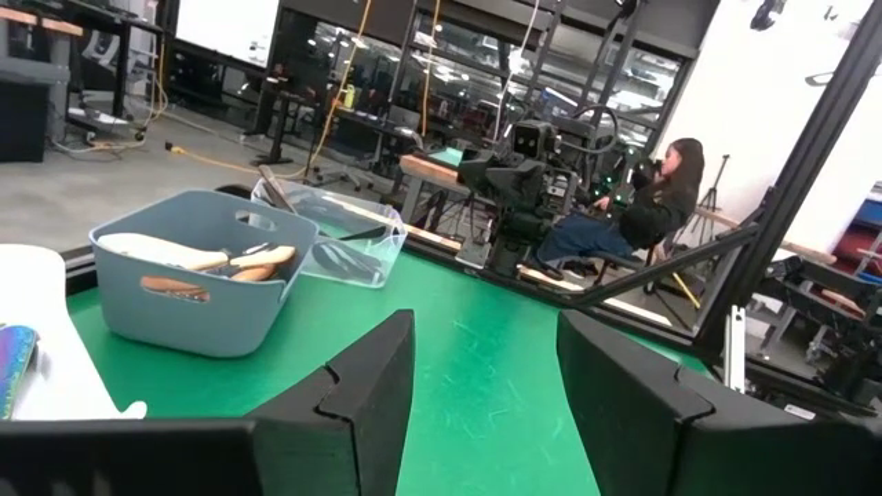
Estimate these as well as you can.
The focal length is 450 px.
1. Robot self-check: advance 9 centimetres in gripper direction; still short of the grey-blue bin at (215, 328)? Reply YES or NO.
YES.
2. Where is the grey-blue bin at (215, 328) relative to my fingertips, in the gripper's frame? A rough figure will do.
18 centimetres to the left, 11 centimetres down, 19 centimetres forward.
